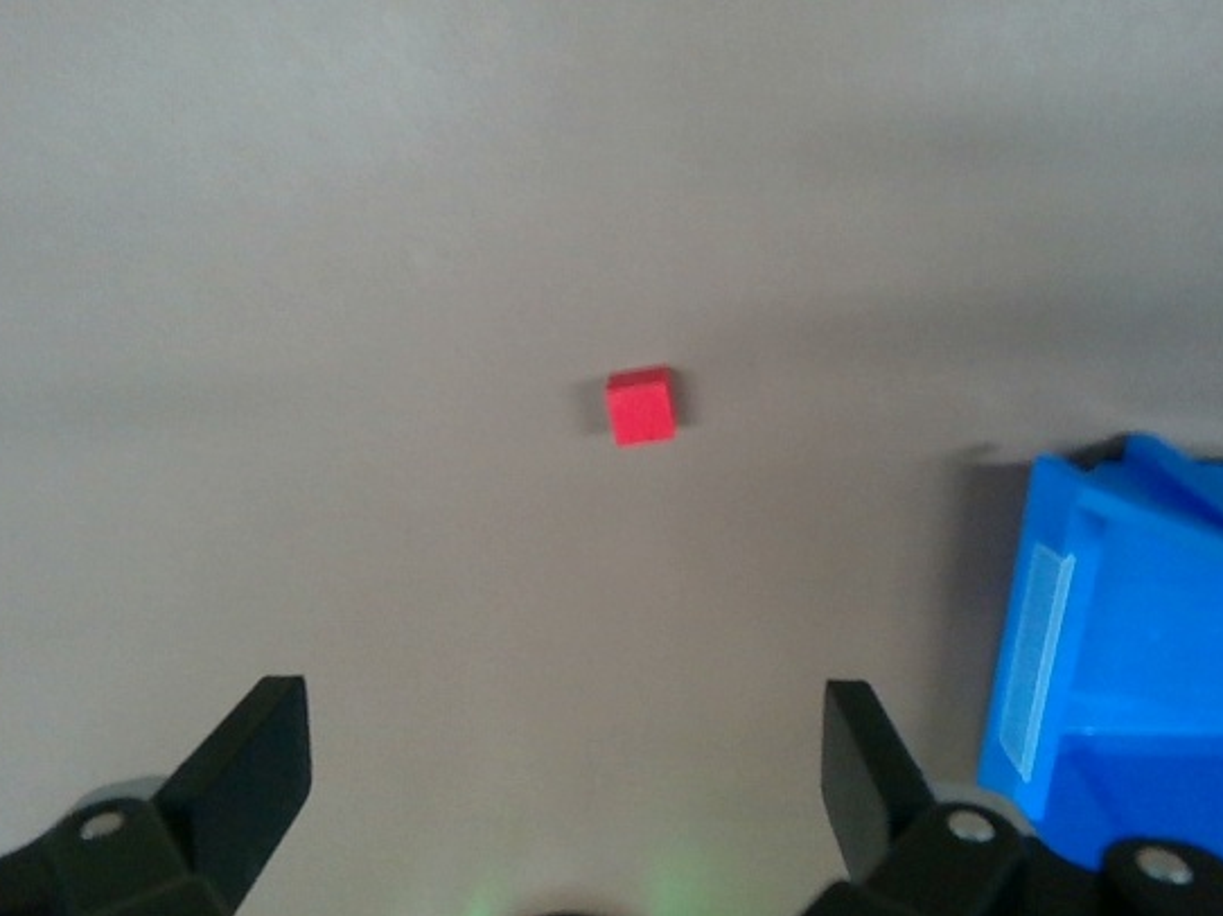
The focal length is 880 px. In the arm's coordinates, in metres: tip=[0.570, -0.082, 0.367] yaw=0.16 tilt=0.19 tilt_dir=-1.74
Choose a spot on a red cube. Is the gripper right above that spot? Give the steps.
Red cube: pixel (639, 395)
Going straight down, the gripper lands at: (644, 342)
Gap right in the image ≈ -0.002 m
Gap up in the image ≈ -0.028 m
Image right, in the arm's axes = (cos(yaw), sin(yaw)) = (cos(0.16), sin(0.16)) = (0.987, 0.159)
Image up, in the arm's axes = (-sin(yaw), cos(yaw)) = (-0.159, 0.987)
Move = gap right × image right + gap up × image up = -0.002 × (0.987, 0.159) + (-0.028) × (-0.159, 0.987) = (0.002, -0.028) m
Target = tip + move = (0.570, -0.082) + (0.002, -0.028) = (0.572, -0.110) m
Distance to move = √(0.002² + (-0.028)²) = 0.028 m
Lined up (within 0.02 m)? 0.028 ≥ 0.02, so no
